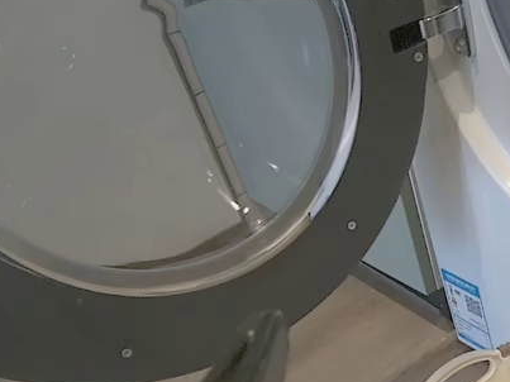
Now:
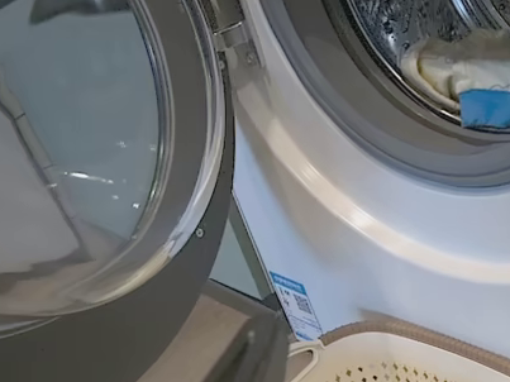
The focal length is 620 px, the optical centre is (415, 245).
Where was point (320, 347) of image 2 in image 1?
[498, 358]
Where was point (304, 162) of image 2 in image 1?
[505, 159]
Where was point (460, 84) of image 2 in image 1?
out of view
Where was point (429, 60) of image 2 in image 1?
out of view
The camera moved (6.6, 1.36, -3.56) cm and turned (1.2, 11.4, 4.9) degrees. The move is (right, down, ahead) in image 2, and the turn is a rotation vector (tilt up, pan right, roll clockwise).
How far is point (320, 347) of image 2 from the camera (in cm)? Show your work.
Same point in image 1: (498, 358)
Lens distortion: small
With the camera's turn undone = (498, 358) rotated by (-1.2, -11.4, -4.9) degrees = (384, 368)
Parallax in x = 384 − 320 = 64 px
Pixels from centre = 384 − 415 = -31 px
Depth = (focal length × move right − pixels from centre × move ahead) / parallax = (620 × 6.6 − (-31) × (-3.56)) / 64 = (4092 − 110.36) / 64 = 3981.64 / 64 = 62.2 cm
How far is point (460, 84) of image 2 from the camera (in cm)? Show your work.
Same point in image 1: out of view, so can't triangulate
Estimated depth ≈ 53.1 cm
